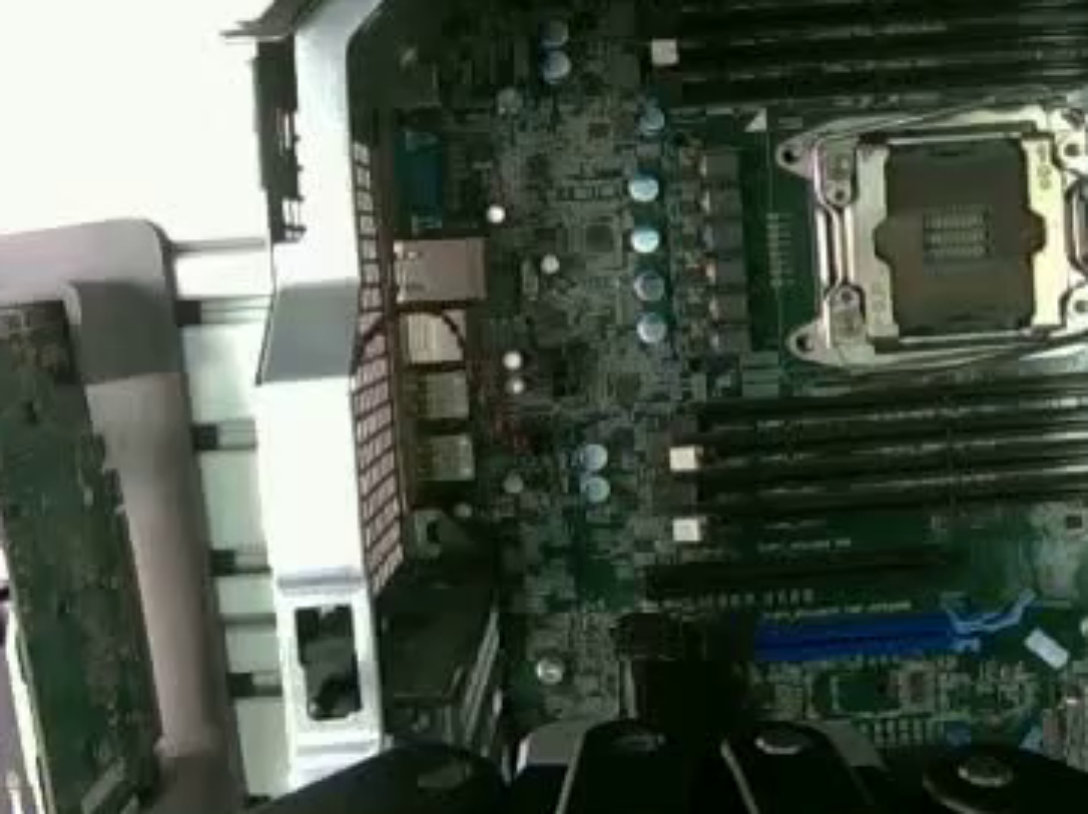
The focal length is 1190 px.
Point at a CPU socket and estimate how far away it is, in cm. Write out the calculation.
Position in the image: (951, 214)
Opposite edges: (944, 113), (961, 365)
Size in pixels = √((961 − 944)² + (365 − 113)²) = 253 px
Physical size ≈ 7.6 cm
Depth = focal length × physical size / size in pixels = 1190 × 7.6 / 253 = 35.7 cm
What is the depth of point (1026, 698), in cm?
36.0
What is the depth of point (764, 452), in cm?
35.5
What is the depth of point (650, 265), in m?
0.35
